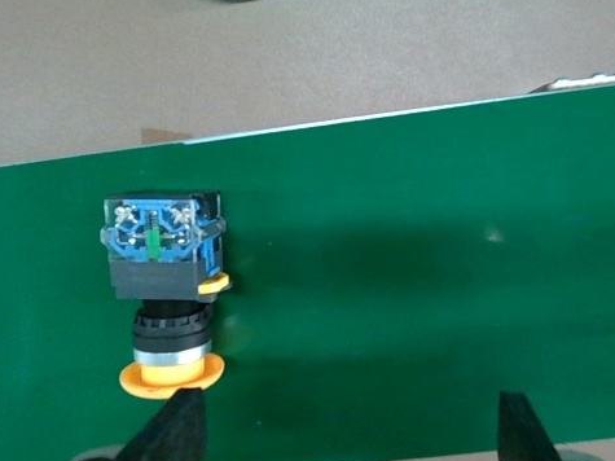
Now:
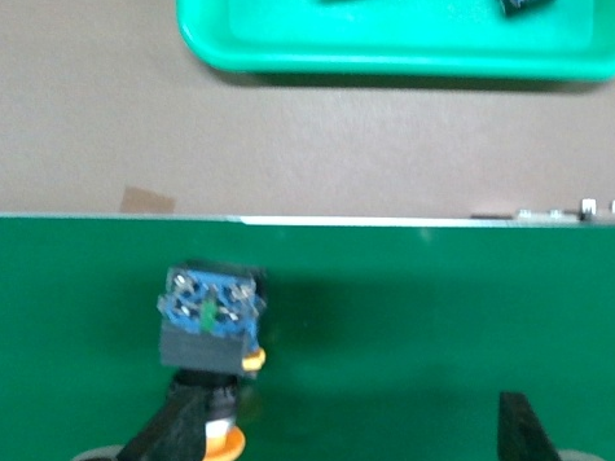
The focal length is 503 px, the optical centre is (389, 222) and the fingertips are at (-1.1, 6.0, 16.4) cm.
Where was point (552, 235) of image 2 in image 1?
[590, 98]
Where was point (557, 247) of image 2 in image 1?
[598, 112]
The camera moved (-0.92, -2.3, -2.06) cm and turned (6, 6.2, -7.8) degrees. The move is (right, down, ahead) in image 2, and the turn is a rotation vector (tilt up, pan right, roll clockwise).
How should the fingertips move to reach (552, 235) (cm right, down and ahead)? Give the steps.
Match in image 1: (590, 98)
Lens distortion: small
Corrected for the turn = (590, 98) rotated by (-6, -6.2, 7.8) degrees = (537, 179)
Parallax in y = 179 - 235 = -56 px
Pixels from centre = 179 - 222 = -43 px
Depth = (focal length · move down - pixels from centre · move ahead) / parallax = (503 · (-2.3) - (-43) · (-2.06)) / (-56) = (-1156.9 - 88.58) / (-56) = -1245.48 / (-56) = 22.2 cm
Right of the camera = (x - centre x) · depth / focal length = (552 - 389) · 22.2 / 503 = 7.2 cm
Down from the camera = (y - centre y) · depth / focal length = (235 - 222) · 22.2 / 503 = 0.6 cm
From the fingertips = (right, down, depth) - fingertips = (7.2, 0.6, 22.2) - (-1.1, 6.0, 16.4) = (8.3, -5.4, 5.8) cm
Would the fingertips close on that exact spot? no
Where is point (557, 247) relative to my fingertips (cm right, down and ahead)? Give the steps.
Match in image 1: (598, 112)
Lens distortion: small
Corrected for the turn = (598, 112) rotated by (-6, -6.2, 7.8) degrees = (543, 193)
Parallax in y = 193 - 247 = -54 px
Pixels from centre = 193 - 222 = -29 px
Depth = (focal length · move down - pixels from centre · move ahead) / parallax = (503 · (-2.3) - (-29) · (-2.06)) / (-54) = (-1156.9 - 59.74) / (-54) = -1216.64 / (-54) = 22.5 cm
Right of the camera = (x - centre x) · depth / focal length = (557 - 389) · 22.5 / 503 = 7.5 cm
Down from the camera = (y - centre y) · depth / focal length = (247 - 222) · 22.5 / 503 = 1.1 cm
From the fingertips = (right, down, depth) - fingertips = (7.5, 1.1, 22.5) - (-1.1, 6.0, 16.4) = (8.6, -4.9, 6.1) cm
Would the fingertips close on that exact spot? no
